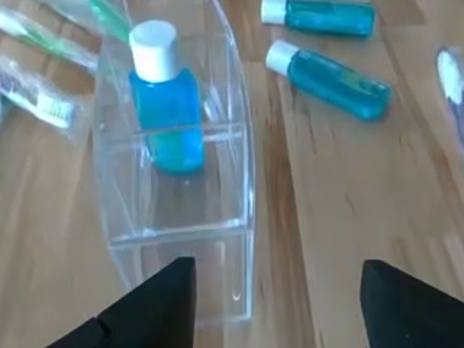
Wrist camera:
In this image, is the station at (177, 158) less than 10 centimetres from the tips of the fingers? No.
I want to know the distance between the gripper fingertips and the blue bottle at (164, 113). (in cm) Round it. Around 17 centimetres.
